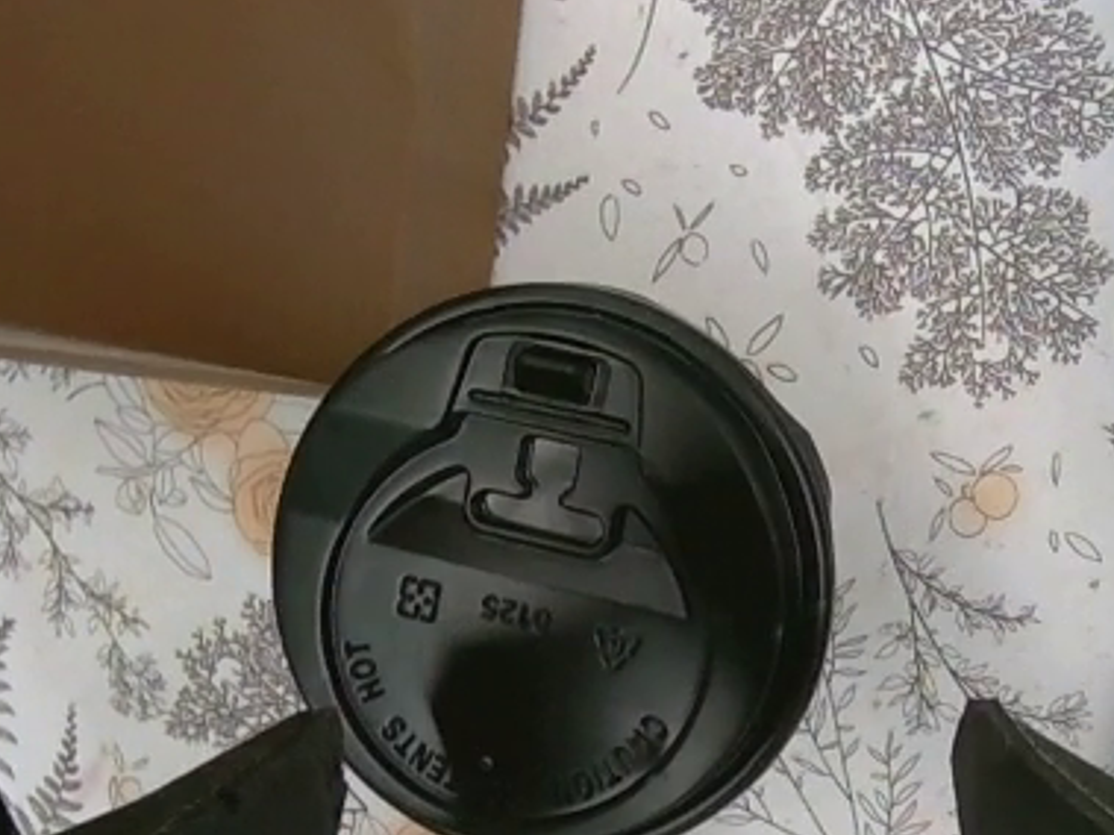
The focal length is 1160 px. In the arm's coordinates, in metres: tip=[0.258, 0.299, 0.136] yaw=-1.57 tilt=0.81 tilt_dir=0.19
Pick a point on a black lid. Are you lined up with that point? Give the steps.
Black lid: at (557, 548)
Going straight down, the gripper lands at: (675, 711)
Offset right in the picture ≈ -0.018 m
Offset up in the picture ≈ 0.023 m
Picture right, in the arm's axes = (cos(yaw), sin(yaw)) = (cos(-1.57), sin(-1.57)) = (0.001, -1.000)
Picture up, in the arm's axes = (-sin(yaw), cos(yaw)) = (1.000, 0.001)
Move = offset right × picture right + offset up × picture up = -0.018 × (0.001, -1.000) + 0.023 × (1.000, 0.001) = (0.023, 0.018) m
Target = tip + move = (0.258, 0.299) + (0.023, 0.018) = (0.281, 0.317) m
Distance to move = √(0.023² + 0.018²) = 0.029 m
Lined up (within 0.02 m)? 0.029 ≥ 0.02, so no
